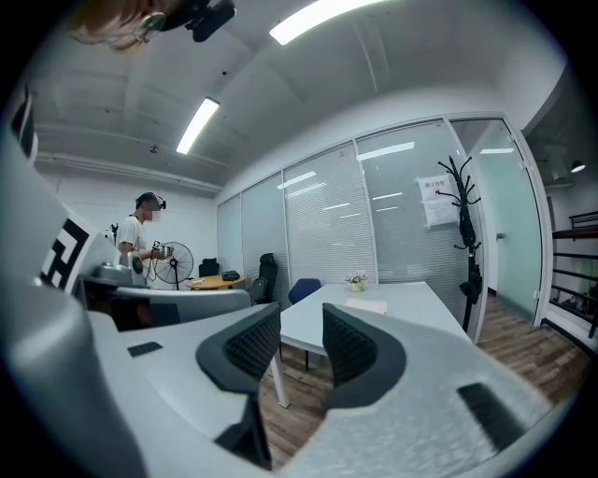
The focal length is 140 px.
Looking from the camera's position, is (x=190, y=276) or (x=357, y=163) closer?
(x=357, y=163)

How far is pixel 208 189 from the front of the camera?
2.881 meters

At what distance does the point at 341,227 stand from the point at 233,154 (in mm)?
3186

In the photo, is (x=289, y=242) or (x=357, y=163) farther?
(x=289, y=242)

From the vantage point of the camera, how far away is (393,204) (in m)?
1.171

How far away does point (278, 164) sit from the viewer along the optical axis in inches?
80.04

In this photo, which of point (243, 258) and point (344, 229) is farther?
point (243, 258)

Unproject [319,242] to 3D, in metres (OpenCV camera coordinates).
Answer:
(0.208, 0.087, 1.597)

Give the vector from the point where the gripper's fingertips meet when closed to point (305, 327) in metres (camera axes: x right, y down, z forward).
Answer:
(0.028, 0.423, 0.539)

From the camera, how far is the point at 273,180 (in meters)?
2.078

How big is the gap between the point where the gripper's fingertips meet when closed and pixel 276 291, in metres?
1.992

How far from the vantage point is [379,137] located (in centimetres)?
122.6

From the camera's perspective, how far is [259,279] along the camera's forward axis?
1.807 m

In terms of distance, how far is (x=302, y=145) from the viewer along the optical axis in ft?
5.914

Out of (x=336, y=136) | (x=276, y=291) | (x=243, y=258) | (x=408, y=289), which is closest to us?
(x=408, y=289)

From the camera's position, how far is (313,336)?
0.556 meters

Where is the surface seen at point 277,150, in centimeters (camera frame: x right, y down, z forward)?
(-38.9, -136.9, 208.0)

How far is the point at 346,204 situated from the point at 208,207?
3.269 meters

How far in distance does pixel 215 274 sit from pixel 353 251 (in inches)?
115.84

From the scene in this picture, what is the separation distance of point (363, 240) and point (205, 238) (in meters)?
3.311

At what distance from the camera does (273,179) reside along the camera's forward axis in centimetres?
208.0

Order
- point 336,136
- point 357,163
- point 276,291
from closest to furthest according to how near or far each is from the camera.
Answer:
point 357,163, point 336,136, point 276,291

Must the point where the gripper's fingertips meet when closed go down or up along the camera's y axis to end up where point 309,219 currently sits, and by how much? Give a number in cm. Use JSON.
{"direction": "up", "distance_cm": 23.2}

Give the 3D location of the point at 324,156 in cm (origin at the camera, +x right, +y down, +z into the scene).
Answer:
(29.5, -97.4, 160.5)

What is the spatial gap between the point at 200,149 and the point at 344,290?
4.090 meters

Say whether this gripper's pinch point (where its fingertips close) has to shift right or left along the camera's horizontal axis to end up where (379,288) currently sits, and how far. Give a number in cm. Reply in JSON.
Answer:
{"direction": "right", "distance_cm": 67.8}

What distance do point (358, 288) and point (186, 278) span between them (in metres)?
2.960
